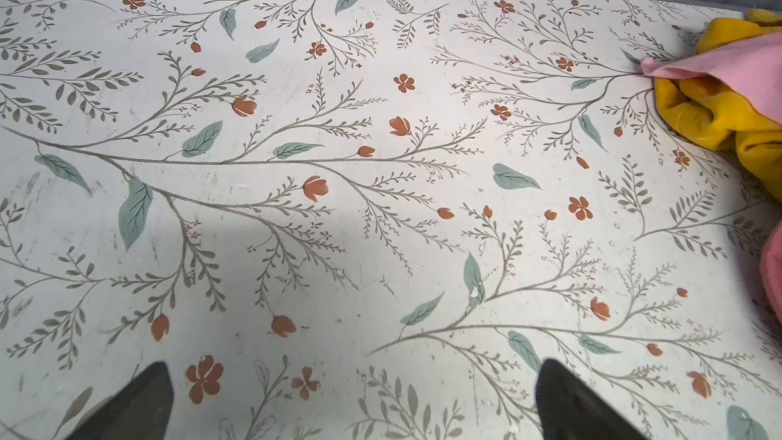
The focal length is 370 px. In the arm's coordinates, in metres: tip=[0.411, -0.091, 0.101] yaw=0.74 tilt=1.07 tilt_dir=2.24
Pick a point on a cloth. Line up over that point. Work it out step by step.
Cloth: pixel (774, 64)
Spot straight below the gripper: (326, 409)
Offset right in the picture ≈ 0.304 m
Offset up in the picture ≈ 0.187 m
Picture right, in the arm's axes = (cos(yaw), sin(yaw)) = (cos(0.74), sin(0.74)) = (0.738, 0.674)
Picture up, in the arm's axes = (-sin(yaw), cos(yaw)) = (-0.674, 0.738)
Move = offset right × picture right + offset up × picture up = 0.304 × (0.738, 0.674) + 0.187 × (-0.674, 0.738) = (0.098, 0.343) m
Target = tip + move = (0.411, -0.091) + (0.098, 0.343) = (0.509, 0.252) m
Distance to move = √(0.098² + 0.343²) = 0.357 m
Already lined up (within 0.02 m)? 0.357 ≥ 0.02, so no
